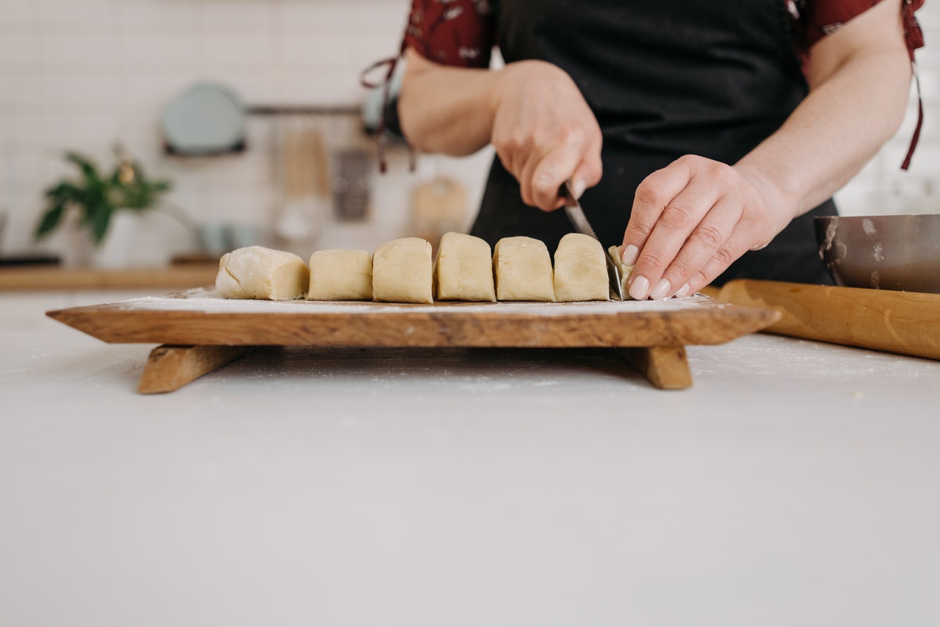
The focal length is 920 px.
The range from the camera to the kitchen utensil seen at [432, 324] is 54.0 cm.
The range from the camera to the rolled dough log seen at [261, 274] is 64.7 cm.
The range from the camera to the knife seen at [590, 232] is 73.4 cm.
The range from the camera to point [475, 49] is 99.6 cm.
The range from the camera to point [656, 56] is 90.0 cm.
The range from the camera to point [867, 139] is 75.6 cm.
